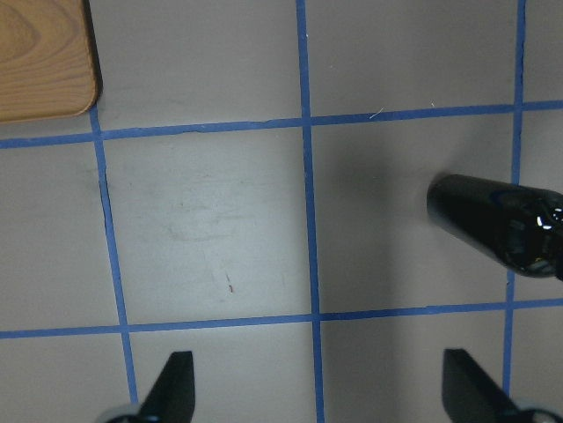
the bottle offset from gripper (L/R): 6 in right
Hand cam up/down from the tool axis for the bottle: up
